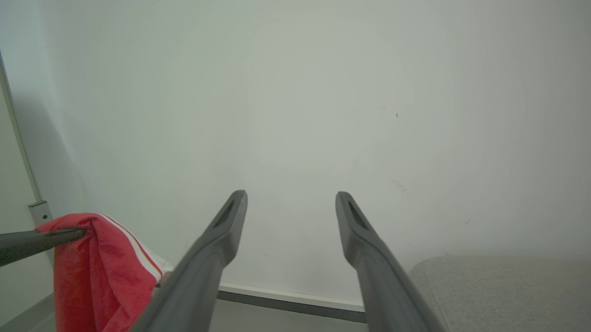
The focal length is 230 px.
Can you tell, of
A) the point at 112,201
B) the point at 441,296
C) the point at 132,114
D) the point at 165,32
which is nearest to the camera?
the point at 441,296

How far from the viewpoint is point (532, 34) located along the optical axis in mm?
392

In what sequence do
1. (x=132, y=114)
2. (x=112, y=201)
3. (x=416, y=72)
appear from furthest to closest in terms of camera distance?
(x=112, y=201), (x=132, y=114), (x=416, y=72)

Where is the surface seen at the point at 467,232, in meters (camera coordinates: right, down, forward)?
(0.416, 0.119, 0.533)

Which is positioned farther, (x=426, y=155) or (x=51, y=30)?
(x=51, y=30)

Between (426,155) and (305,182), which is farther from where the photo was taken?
(305,182)

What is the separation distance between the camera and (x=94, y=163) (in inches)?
28.83

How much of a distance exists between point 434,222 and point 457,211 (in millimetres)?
55

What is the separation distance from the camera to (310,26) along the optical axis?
0.48m

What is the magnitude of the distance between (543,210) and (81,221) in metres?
0.82

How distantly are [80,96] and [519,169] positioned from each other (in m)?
1.18

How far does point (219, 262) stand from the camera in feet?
0.27

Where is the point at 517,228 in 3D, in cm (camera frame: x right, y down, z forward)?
(52.0, 10.7, 50.2)

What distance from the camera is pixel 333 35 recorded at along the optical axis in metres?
0.47

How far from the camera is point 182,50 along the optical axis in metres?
0.55

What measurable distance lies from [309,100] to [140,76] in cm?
46.8

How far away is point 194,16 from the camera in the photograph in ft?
1.71

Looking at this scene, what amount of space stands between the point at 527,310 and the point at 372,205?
1.079 feet

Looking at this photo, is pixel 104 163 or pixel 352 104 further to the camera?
pixel 104 163

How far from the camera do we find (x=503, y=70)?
1.384 ft

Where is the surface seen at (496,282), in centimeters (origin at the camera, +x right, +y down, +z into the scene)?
(31.5, 15.6, 33.7)

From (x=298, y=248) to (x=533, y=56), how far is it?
675mm

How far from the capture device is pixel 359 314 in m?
0.66
